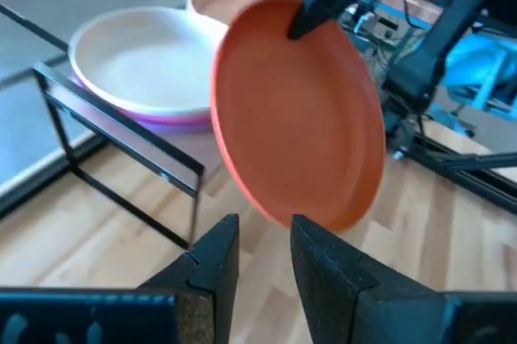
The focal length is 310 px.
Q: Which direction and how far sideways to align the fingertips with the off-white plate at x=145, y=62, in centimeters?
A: left 13.2
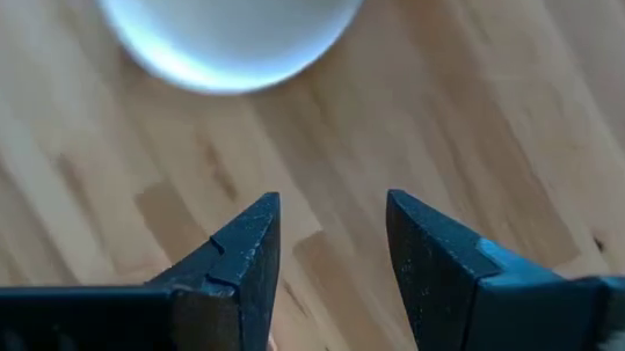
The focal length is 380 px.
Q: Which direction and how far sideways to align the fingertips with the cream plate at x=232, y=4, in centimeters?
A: left 6.3
